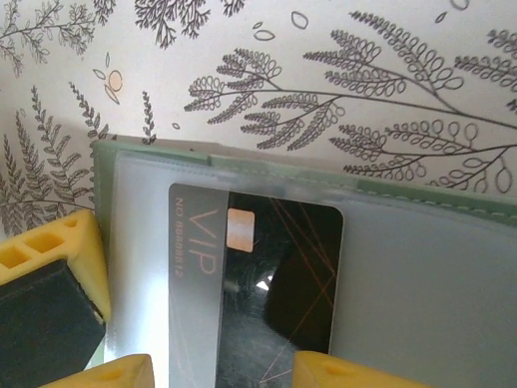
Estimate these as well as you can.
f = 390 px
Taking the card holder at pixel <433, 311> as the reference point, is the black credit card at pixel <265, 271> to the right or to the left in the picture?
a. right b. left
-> b
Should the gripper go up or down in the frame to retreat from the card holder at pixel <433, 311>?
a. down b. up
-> a
